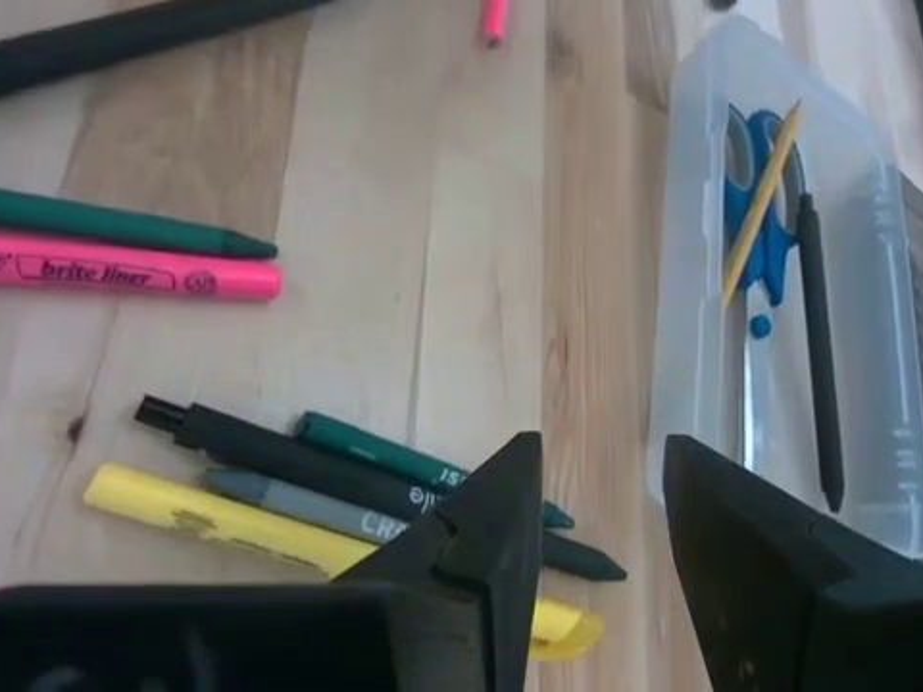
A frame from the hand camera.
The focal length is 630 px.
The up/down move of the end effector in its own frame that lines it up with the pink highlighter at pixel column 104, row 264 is 3cm up.
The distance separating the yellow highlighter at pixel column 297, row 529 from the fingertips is 8cm.
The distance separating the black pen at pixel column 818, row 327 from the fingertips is 21cm.
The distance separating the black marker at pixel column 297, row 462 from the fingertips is 8cm.
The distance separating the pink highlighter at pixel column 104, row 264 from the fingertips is 11cm.
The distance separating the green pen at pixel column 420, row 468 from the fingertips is 7cm.
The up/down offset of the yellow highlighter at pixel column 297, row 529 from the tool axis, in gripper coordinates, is 3cm down.
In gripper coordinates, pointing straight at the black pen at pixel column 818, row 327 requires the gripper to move down.
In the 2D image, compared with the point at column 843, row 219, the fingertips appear lower.
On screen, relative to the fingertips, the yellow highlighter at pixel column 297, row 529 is lower.
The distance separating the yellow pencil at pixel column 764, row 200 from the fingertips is 20cm.
